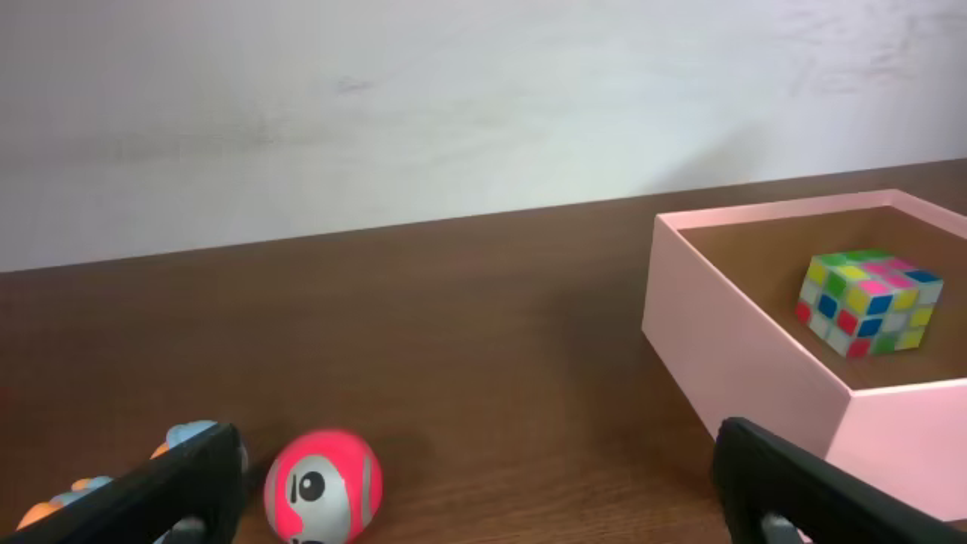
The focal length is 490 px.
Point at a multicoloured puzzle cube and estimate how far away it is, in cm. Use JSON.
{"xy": [868, 295], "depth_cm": 31.8}
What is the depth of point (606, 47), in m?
0.566
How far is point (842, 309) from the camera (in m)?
0.339
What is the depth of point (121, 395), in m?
0.375
